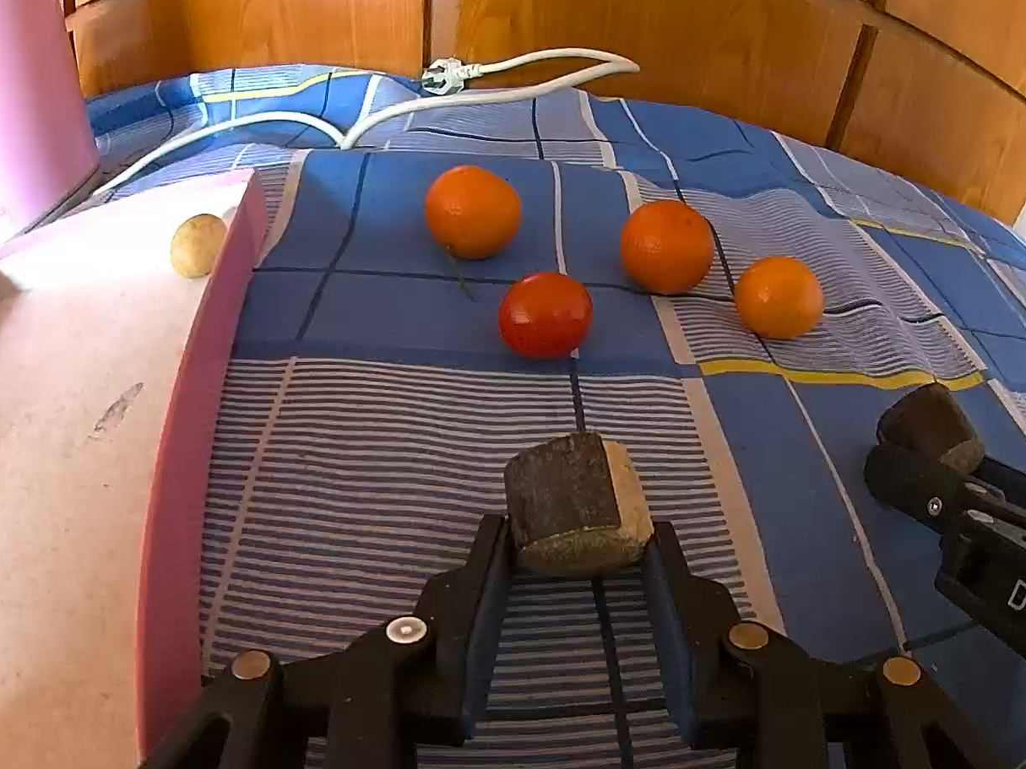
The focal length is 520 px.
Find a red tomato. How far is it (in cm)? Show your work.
Pixel: (544, 315)
Opposite edges: (497, 316), (592, 316)
Size in pixels = 592 - 497 = 95 px
Real size ≈ 3.0 cm
Depth = focal length · real size / size in pixels = 520 · 3.0 / 95 = 16.4 cm
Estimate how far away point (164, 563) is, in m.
0.08
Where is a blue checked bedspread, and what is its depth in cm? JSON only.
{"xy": [411, 452], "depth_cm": 13.6}
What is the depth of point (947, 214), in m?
0.39
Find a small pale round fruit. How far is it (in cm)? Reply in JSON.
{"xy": [198, 246], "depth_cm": 15.8}
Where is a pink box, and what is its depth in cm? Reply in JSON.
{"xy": [192, 402], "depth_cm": 10.6}
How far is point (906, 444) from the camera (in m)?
0.14
